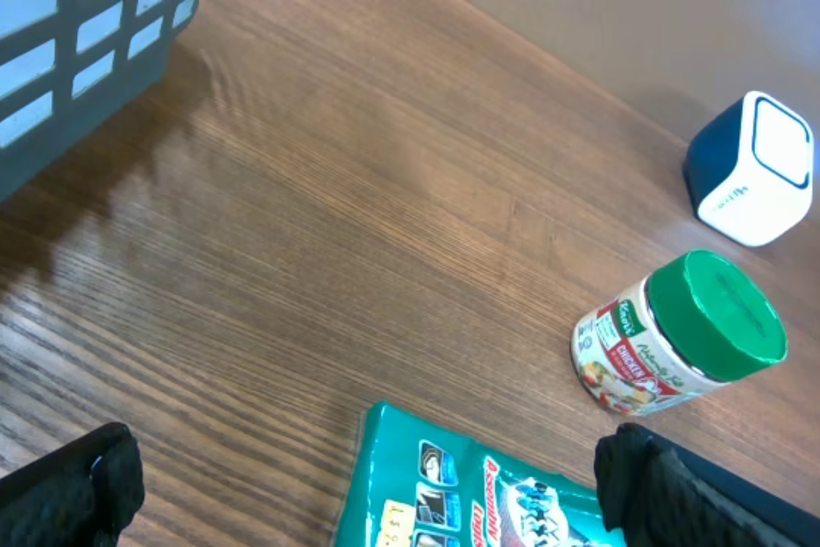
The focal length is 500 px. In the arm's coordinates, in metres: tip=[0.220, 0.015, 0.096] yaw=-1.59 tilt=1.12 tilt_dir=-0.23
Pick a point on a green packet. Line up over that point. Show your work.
Green packet: pixel (444, 493)
Spot straight below the gripper: (250, 529)
Offset right in the image ≈ 0.071 m
Offset up in the image ≈ 0.015 m
Image right, in the arm's axes = (cos(yaw), sin(yaw)) = (cos(-1.59), sin(-1.59)) = (-0.019, -1.000)
Image up, in the arm's axes = (-sin(yaw), cos(yaw)) = (1.000, -0.019)
Move = offset right × image right + offset up × image up = 0.071 × (-0.019, -1.000) + 0.015 × (1.000, -0.019) = (0.014, -0.071) m
Target = tip + move = (0.220, 0.015) + (0.014, -0.071) = (0.234, -0.056) m
Distance to move = √(0.014² + (-0.071)²) = 0.072 m
Lined up to begin with (within 0.02 m)? 0.072 ≥ 0.02, so no
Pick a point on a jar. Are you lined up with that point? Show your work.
Jar: pixel (687, 333)
Spot straight below the gripper: (250, 529)
Offset right in the image ≈ 0.179 m
Offset up in the image ≈ 0.086 m
Image right, in the arm's axes = (cos(yaw), sin(yaw)) = (cos(-1.59), sin(-1.59)) = (-0.019, -1.000)
Image up, in the arm's axes = (-sin(yaw), cos(yaw)) = (1.000, -0.019)
Move = offset right × image right + offset up × image up = 0.179 × (-0.019, -1.000) + 0.086 × (1.000, -0.019) = (0.083, -0.181) m
Target = tip + move = (0.220, 0.015) + (0.083, -0.181) = (0.303, -0.166) m
Distance to move = √(0.083² + (-0.181)²) = 0.199 m
Lined up (within 0.02 m)? 0.199 ≥ 0.02, so no
